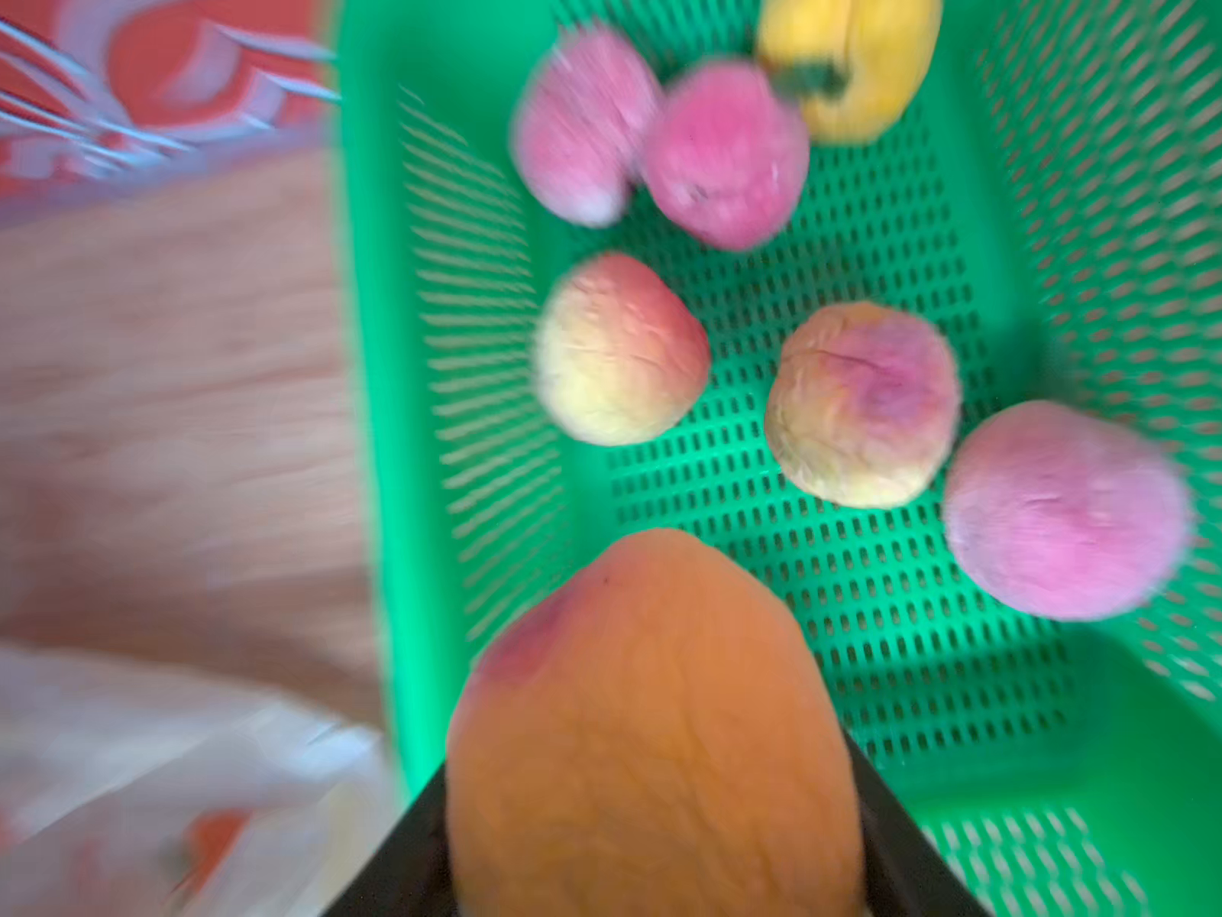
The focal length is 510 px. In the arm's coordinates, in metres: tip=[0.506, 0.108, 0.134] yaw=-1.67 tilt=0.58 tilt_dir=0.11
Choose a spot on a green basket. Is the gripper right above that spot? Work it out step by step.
Green basket: pixel (1129, 714)
Where the gripper would land: (700, 605)
Error right in the image ≈ 0.155 m
Error up in the image ≈ -0.029 m
Image right, in the arm's axes = (cos(yaw), sin(yaw)) = (cos(-1.67), sin(-1.67)) = (-0.099, -0.995)
Image up, in the arm's axes = (-sin(yaw), cos(yaw)) = (0.995, -0.099)
Move = error right × image right + error up × image up = 0.155 × (-0.099, -0.995) + (-0.029) × (0.995, -0.099) = (-0.044, -0.151) m
Target = tip + move = (0.506, 0.108) + (-0.044, -0.151) = (0.462, -0.043) m
Length of the move = √((-0.044)² + (-0.151)²) = 0.157 m
Lined up (within 0.02 m)? 0.157 ≥ 0.02, so no
